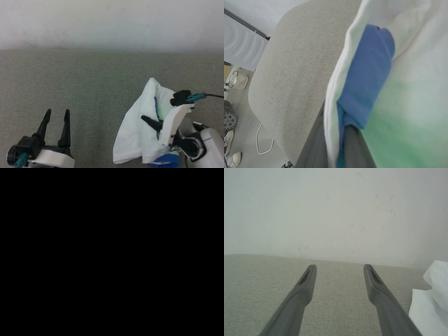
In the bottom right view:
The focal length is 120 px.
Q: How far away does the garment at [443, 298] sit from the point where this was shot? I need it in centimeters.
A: 20.0 centimetres
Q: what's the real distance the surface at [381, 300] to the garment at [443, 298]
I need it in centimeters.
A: 21.6 centimetres
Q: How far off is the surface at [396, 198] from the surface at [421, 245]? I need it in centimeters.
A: 28.3 centimetres
